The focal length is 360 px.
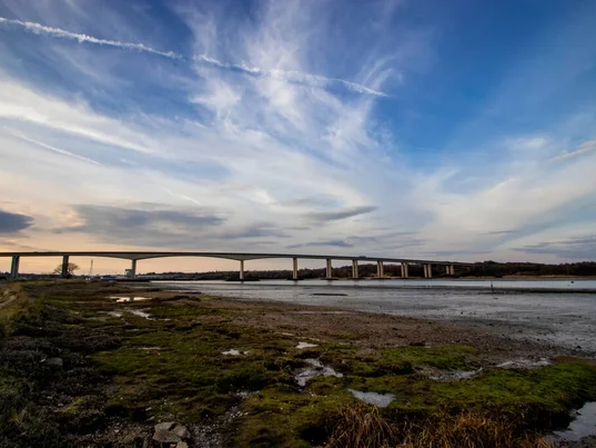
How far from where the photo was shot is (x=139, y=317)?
2524 cm

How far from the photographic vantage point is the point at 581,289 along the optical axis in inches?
2648

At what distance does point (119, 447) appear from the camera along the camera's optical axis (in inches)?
248

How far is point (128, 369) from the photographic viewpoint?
1114 cm

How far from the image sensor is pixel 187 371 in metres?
11.0

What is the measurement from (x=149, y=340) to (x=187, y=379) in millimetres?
7023

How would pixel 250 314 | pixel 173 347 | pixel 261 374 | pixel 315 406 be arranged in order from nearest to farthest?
pixel 315 406, pixel 261 374, pixel 173 347, pixel 250 314

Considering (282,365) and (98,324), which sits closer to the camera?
(282,365)

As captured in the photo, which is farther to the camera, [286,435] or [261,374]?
[261,374]

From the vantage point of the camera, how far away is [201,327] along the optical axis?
20.8 m

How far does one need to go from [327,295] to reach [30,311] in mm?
50190

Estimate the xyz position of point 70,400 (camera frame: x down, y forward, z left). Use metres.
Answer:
(4.13, 8.30, 5.30)

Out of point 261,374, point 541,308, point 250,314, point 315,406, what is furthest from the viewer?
point 541,308

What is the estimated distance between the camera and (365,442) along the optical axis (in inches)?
250

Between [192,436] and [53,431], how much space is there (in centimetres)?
243

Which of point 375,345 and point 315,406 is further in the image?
point 375,345

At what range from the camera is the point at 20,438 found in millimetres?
6083

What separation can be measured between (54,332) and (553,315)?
117ft

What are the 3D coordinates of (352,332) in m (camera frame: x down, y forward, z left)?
(6.26, 20.34, -3.11)

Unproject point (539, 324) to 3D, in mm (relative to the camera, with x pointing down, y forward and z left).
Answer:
(7049, 24914, -16966)

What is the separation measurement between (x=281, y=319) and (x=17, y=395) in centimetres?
1961

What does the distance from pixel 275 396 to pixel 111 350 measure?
814 centimetres

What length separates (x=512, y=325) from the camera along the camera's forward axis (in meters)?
24.4
